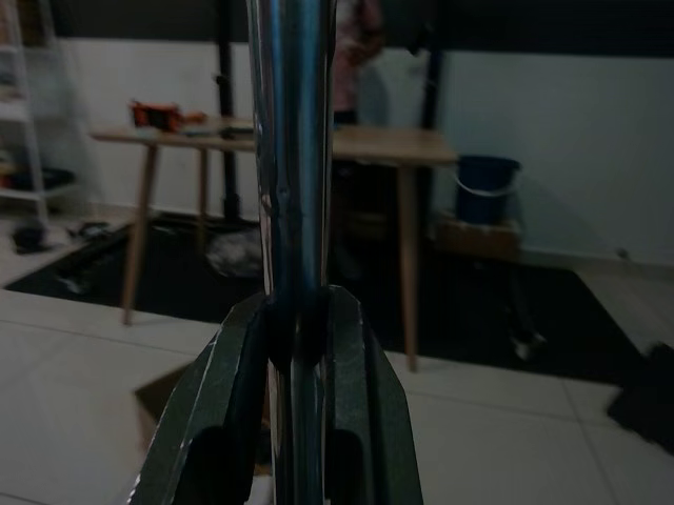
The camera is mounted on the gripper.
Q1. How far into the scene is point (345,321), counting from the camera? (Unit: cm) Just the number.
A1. 8.5

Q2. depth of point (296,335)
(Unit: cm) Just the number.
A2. 9.9

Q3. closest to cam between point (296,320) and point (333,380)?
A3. point (333,380)

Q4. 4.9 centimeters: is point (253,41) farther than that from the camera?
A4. yes

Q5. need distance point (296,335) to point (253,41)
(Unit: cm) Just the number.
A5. 6.2

